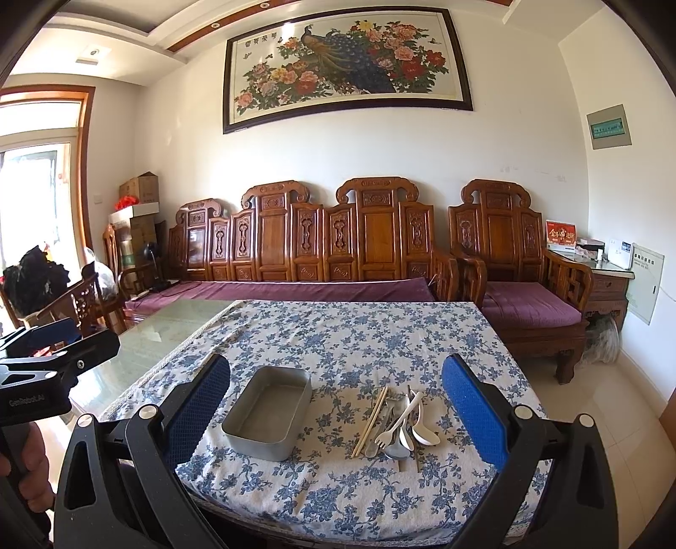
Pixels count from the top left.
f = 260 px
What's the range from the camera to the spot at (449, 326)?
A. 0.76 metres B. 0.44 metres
A.
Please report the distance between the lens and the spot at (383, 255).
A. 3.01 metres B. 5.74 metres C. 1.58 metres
C.
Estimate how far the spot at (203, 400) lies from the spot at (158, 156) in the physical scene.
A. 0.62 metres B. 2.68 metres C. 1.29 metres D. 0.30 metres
B.
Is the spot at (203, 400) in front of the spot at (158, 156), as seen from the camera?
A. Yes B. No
A.
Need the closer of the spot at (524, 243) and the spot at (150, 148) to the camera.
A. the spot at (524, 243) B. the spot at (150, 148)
A.
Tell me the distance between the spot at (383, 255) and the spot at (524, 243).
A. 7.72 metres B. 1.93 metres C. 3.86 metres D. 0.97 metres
D.
